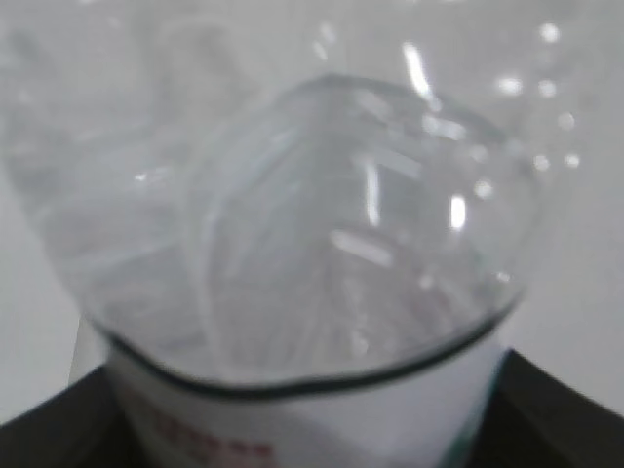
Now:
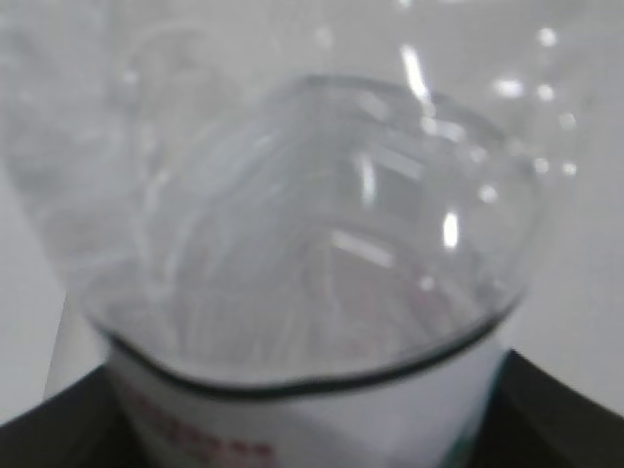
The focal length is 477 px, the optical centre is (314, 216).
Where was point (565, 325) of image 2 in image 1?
[582, 314]
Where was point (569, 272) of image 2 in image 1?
[586, 261]
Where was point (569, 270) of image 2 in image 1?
[586, 259]
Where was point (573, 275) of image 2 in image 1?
[590, 264]
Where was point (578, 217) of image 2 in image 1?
[593, 205]
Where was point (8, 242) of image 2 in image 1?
[24, 248]
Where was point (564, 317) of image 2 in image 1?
[581, 306]
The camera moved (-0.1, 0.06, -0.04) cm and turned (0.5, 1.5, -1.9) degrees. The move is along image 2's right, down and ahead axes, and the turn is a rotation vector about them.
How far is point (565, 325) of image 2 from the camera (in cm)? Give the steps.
Match in image 1: (582, 314)
Lens distortion: small
Corrected for the turn = (582, 314) rotated by (-0.5, -1.5, 1.9) degrees = (563, 325)
Disparity in x = 563 - 565 = -2 px, too small to triangulate
Estimated depth ≈ 33.7 cm
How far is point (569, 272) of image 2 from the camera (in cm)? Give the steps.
Match in image 1: (586, 261)
Lens distortion: small
Corrected for the turn = (586, 261) rotated by (-0.5, -1.5, 1.9) degrees = (568, 273)
Disparity in x = 568 - 569 = -1 px, too small to triangulate
Estimated depth ≈ 34.4 cm
